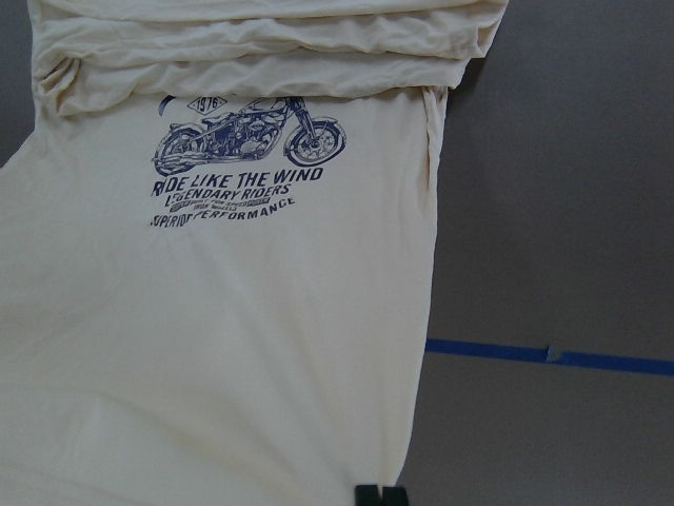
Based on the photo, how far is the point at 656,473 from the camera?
33.4 centimetres

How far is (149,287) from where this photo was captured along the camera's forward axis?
1.281 feet

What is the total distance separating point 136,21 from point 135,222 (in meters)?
0.194

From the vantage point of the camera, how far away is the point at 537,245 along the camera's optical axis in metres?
0.369

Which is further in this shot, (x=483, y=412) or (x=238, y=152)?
(x=238, y=152)

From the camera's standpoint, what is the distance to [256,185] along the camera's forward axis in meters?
0.411

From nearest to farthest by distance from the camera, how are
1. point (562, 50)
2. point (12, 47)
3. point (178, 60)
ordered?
point (562, 50), point (178, 60), point (12, 47)

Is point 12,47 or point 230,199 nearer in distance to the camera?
point 230,199

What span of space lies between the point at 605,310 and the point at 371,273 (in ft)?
0.562

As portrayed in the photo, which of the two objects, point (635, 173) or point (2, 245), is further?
point (2, 245)

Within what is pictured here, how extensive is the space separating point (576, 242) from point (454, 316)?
106 mm

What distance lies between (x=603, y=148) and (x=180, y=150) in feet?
1.145

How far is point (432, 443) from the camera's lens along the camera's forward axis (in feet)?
1.200

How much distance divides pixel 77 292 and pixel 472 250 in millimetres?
327

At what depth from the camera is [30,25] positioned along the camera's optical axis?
496 millimetres

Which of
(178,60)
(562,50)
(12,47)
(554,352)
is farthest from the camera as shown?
(12,47)

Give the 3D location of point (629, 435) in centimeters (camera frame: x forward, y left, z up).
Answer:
(34.0, -20.4, -12.9)

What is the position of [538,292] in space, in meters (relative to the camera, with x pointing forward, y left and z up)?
(0.364, -0.150, -0.031)

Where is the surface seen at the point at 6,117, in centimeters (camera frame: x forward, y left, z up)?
(48.4, 33.1, 13.4)

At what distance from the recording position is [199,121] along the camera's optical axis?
43.7cm

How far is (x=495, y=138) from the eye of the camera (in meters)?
0.387

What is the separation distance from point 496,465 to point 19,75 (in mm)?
566

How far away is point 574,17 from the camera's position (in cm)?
38.7
